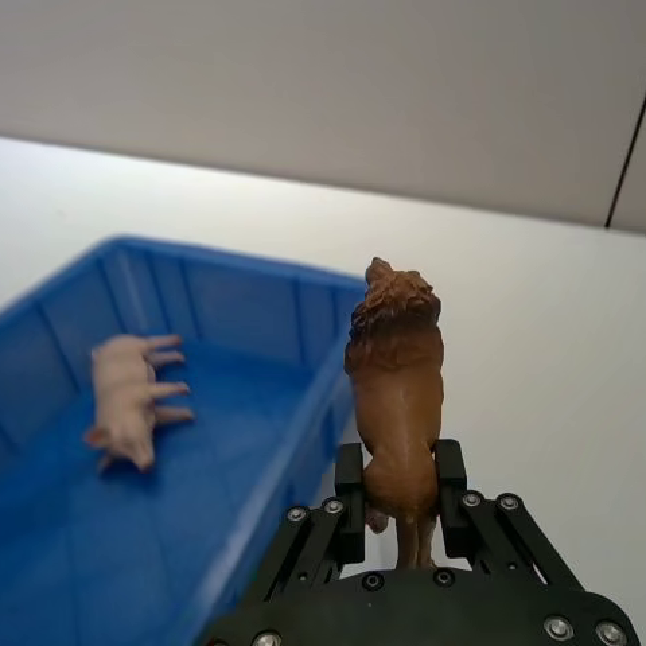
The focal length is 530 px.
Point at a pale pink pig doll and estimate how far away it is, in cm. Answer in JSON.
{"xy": [131, 403], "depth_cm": 28.1}
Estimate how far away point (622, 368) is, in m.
0.357
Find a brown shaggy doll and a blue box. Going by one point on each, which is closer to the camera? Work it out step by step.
Brown shaggy doll: pixel (395, 378), depth ~ 16.9 cm
Blue box: pixel (225, 302), depth ~ 32.5 cm
Comparison: 16.9 < 32.5
Closer to the camera: brown shaggy doll
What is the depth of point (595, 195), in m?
0.491
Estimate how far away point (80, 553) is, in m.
0.242
